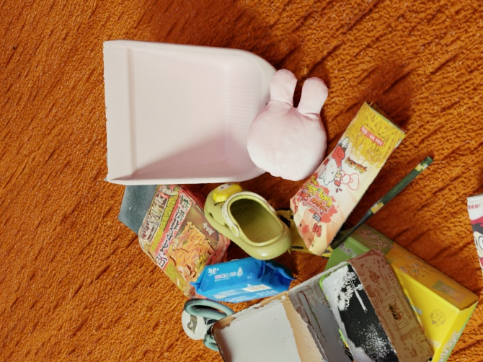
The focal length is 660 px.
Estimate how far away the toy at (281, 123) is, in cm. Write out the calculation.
Endpoints: (287, 69), (287, 180)
True size ≈ 16.6 cm
Size in pixels = 180 - 69 = 111 px
Depth = focal length · true size / size in pixels = 660 · 16.6 / 111 = 98.7 cm
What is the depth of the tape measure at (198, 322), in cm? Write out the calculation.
Endpoints: (182, 311), (213, 324)
True size ≈ 6.1 cm
Size in pixels = √((213 - 182)² + (324 - 311)²) = 34 px
Depth = focal length · true size / size in pixels = 660 · 6.1 / 34 = 118.4 cm
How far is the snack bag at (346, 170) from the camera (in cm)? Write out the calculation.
Endpoints: (384, 116), (300, 238)
True size ≈ 20.8 cm
Size in pixels = √((384 - 300)² + (238 - 116)²) = 148 px
Depth = focal length · true size / size in pixels = 660 · 20.8 / 148 = 92.8 cm
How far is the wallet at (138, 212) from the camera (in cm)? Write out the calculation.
Endpoints: (156, 185), (137, 234)
True size ≈ 10.1 cm
Size in pixels = √((156 - 137)² + (234 - 185)²) = 53 px
Depth = focal length · true size / size in pixels = 660 · 10.1 / 53 = 125.8 cm
